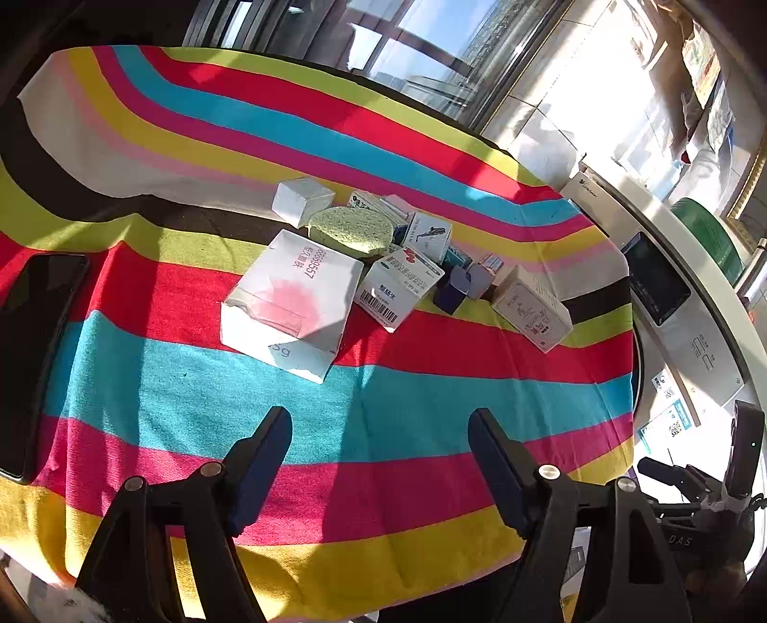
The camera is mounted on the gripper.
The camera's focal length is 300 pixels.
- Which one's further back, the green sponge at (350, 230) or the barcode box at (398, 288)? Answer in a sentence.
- Of the green sponge at (350, 230) and the barcode box at (398, 288), the more distant from the viewpoint is the green sponge.
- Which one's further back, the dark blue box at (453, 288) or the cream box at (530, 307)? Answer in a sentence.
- Of the dark blue box at (453, 288) and the cream box at (530, 307), the more distant from the viewpoint is the cream box.
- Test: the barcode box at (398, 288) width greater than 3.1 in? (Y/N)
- N.
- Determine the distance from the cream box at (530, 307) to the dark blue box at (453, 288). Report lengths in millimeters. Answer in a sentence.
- Measured in 3D, the distance from the cream box at (530, 307) to the dark blue box at (453, 288) is 114 mm.
